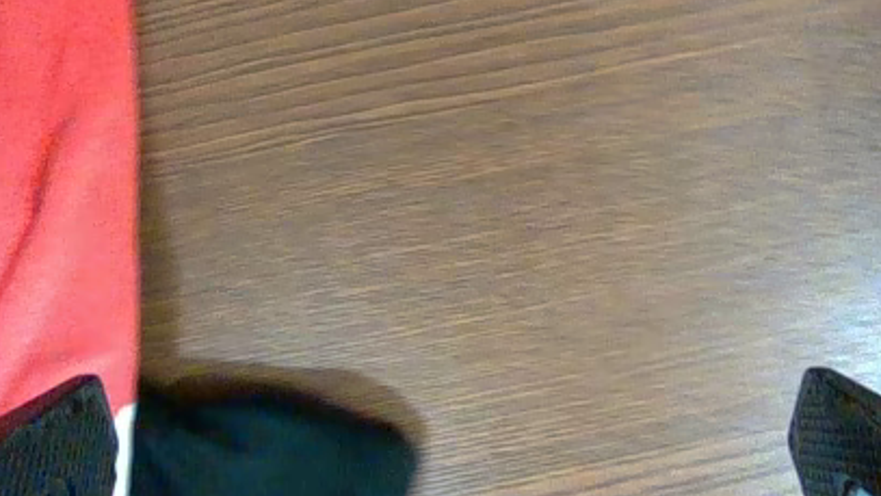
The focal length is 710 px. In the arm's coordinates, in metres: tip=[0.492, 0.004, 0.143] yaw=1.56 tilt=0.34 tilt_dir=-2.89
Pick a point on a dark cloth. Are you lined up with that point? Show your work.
Dark cloth: pixel (271, 473)
Going straight down, the gripper lands at: (494, 202)
Offset right in the picture ≈ -0.077 m
Offset up in the picture ≈ -0.098 m
Picture right, in the arm's axes = (cos(yaw), sin(yaw)) = (cos(1.56), sin(1.56)) = (0.011, 1.000)
Picture up, in the arm's axes = (-sin(yaw), cos(yaw)) = (-1.000, 0.011)
Move = offset right × picture right + offset up × picture up = -0.077 × (0.011, 1.000) + (-0.098) × (-1.000, 0.011) = (0.097, -0.078) m
New position = tip + move = (0.492, 0.004) + (0.097, -0.078) = (0.589, -0.074) m
Distance to move = √(0.097² + (-0.078)²) = 0.124 m
Lined up (within 0.02 m)? 0.124 ≥ 0.02, so no
